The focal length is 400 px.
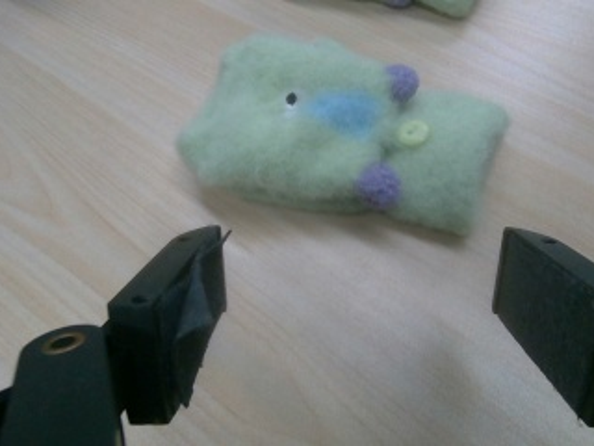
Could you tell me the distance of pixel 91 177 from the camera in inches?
6.79

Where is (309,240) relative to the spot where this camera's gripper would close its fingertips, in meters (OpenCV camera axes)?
(-0.011, 0.000, 0.036)

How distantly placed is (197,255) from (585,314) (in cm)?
7.2

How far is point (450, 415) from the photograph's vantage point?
11.6 cm

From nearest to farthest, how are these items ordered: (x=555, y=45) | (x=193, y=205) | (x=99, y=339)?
(x=99, y=339) < (x=193, y=205) < (x=555, y=45)

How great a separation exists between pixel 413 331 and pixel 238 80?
4.48 inches

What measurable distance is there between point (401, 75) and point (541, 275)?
9.4 centimetres

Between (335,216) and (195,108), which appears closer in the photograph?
(335,216)

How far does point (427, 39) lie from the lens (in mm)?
192

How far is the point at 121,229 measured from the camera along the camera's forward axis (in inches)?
6.25

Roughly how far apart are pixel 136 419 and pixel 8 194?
146mm

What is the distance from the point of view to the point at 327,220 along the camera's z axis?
5.94 inches

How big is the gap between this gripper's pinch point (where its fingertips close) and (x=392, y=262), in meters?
0.034

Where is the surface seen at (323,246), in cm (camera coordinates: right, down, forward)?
(1.0, 0.8, 14.6)

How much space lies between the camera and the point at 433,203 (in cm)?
13.6

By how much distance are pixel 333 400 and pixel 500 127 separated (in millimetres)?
115

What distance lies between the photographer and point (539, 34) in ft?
0.615

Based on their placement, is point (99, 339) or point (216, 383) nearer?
point (99, 339)

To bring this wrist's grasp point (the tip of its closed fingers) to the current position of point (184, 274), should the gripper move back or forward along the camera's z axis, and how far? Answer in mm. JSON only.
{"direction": "back", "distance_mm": 35}

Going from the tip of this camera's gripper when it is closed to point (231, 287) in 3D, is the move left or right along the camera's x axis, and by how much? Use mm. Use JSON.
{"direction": "left", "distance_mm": 39}

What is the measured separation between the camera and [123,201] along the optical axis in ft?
0.540

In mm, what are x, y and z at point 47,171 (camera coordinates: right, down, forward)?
(-105, -22, 176)

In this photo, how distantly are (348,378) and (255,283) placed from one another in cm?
4.4

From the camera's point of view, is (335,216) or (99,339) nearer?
(99,339)

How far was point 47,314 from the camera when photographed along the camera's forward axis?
0.145 meters

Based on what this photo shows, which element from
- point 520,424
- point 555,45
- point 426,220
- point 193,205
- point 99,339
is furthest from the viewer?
point 555,45

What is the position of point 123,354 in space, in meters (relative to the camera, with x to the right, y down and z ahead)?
(-0.027, 0.021, 0.066)
